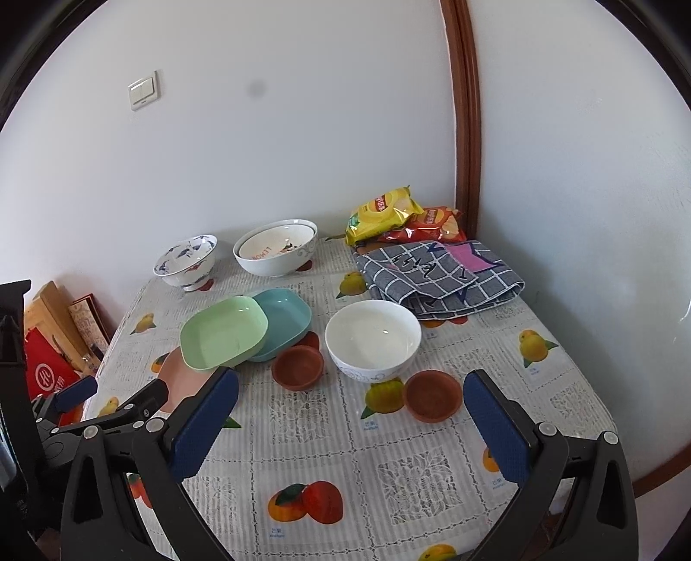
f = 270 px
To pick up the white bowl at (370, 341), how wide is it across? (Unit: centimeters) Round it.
12 centimeters.
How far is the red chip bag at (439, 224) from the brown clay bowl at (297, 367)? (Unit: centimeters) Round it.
42 centimeters.
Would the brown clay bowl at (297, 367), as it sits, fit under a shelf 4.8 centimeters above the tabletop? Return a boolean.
True
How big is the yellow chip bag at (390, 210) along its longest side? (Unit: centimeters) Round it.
17 centimeters.
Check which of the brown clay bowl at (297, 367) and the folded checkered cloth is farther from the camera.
The folded checkered cloth.
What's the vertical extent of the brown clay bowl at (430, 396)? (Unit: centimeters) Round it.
3 centimeters.
